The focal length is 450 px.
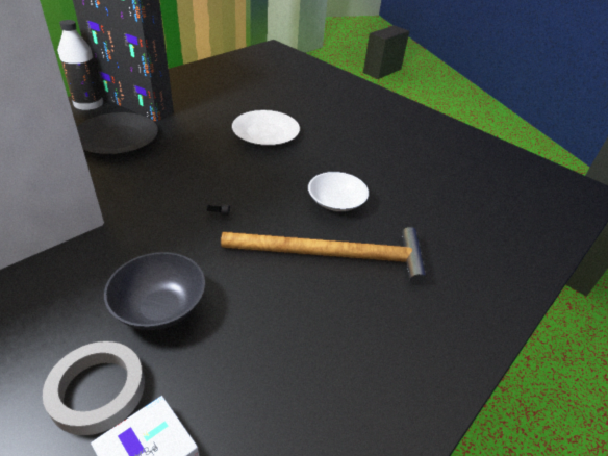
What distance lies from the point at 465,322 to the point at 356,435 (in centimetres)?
24.9

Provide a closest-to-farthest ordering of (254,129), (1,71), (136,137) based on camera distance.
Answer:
(1,71)
(136,137)
(254,129)

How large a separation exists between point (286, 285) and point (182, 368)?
7.72 inches

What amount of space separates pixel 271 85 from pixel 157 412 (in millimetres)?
927

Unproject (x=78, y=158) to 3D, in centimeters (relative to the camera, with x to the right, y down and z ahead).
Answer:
(-33.5, -10.3, 68.0)

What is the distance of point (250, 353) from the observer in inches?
24.02

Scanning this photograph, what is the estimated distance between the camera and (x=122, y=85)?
3.394 feet

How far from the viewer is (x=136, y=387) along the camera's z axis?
538 millimetres

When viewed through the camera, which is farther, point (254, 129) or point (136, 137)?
point (254, 129)

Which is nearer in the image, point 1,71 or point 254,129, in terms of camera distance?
point 1,71

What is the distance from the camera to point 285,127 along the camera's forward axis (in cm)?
105.0

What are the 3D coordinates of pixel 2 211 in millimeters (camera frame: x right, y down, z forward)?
(-423, -23, 643)

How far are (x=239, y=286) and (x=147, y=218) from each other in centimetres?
22.9

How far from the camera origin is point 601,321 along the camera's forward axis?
1.662 meters

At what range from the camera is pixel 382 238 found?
2.623ft

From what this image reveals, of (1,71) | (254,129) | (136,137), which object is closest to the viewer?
(1,71)

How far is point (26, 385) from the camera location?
21.86 inches

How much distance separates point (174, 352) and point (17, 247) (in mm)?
304

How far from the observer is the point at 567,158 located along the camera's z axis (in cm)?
252.2

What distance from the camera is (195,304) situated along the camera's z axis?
0.609m

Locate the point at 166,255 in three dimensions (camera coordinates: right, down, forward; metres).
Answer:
(-0.204, 0.041, 0.675)

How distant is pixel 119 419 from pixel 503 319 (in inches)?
21.43
